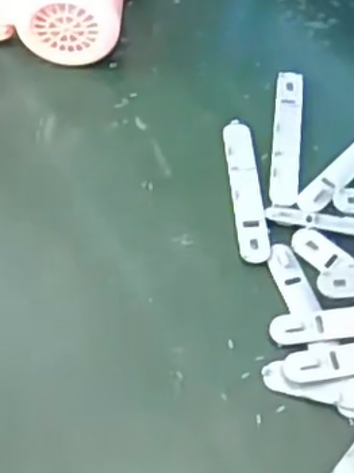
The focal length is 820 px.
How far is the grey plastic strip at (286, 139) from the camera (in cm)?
45.5
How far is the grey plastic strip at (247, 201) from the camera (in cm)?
43.0
